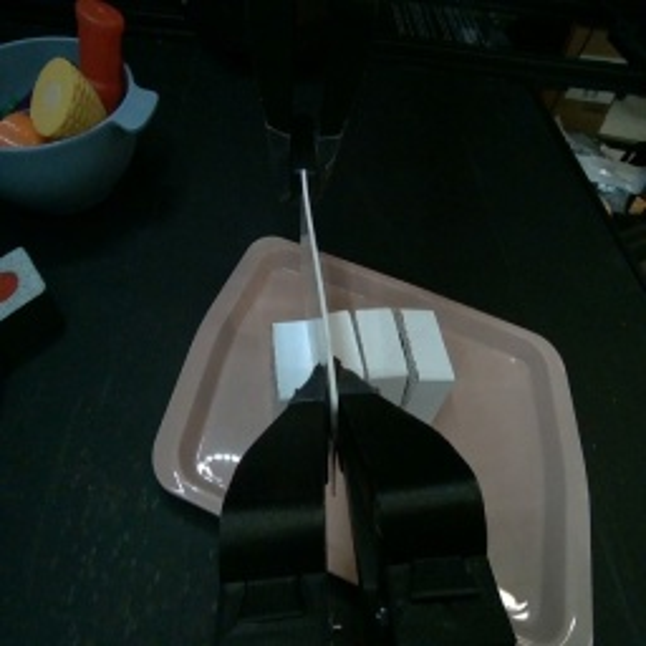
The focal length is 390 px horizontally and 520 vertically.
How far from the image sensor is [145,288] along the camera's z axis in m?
0.270

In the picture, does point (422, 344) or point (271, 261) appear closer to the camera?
point (422, 344)

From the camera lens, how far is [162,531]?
19.3 cm

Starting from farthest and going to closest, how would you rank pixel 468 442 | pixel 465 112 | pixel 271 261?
pixel 465 112 → pixel 271 261 → pixel 468 442

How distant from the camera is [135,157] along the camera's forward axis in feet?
1.130

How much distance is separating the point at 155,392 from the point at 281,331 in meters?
0.085

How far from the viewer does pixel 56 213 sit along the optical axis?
0.951 feet

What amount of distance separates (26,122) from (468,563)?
1.058 ft

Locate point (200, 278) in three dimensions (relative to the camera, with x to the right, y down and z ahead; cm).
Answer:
(-8.2, -2.5, 28.0)

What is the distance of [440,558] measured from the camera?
0.071 metres

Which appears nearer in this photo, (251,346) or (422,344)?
(422,344)

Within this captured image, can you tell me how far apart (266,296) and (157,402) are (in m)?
0.089

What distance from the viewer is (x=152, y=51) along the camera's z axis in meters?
0.449

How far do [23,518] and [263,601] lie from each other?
183 mm

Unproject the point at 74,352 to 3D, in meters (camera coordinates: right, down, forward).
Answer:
(-0.148, 0.012, 0.240)

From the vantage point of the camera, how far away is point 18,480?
0.651 feet

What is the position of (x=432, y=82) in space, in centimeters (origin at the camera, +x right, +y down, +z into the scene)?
(14.3, -22.4, 47.6)

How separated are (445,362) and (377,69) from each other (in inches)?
14.62

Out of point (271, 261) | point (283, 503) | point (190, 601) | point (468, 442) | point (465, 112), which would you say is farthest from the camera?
point (465, 112)

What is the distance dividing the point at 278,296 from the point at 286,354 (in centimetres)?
8.1

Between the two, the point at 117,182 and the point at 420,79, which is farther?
the point at 420,79

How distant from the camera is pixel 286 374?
0.639ft

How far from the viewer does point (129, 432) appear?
0.217m
